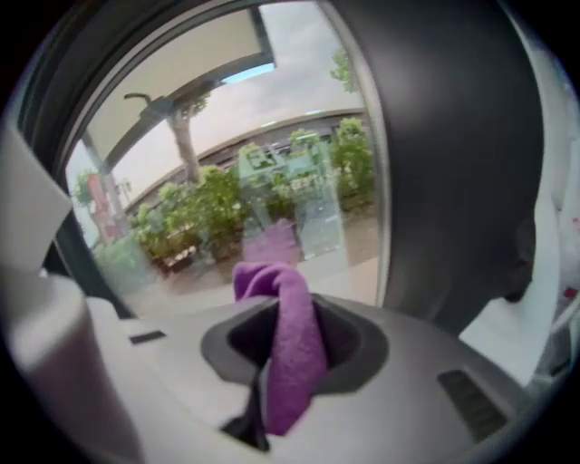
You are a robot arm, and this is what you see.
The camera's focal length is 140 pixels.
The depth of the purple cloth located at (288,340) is 7.3 centimetres.
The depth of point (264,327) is 7.7 centimetres.
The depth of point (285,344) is 7.2 centimetres.
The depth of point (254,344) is 7.0 centimetres.
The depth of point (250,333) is 6.8 centimetres.
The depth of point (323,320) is 8.3 centimetres.
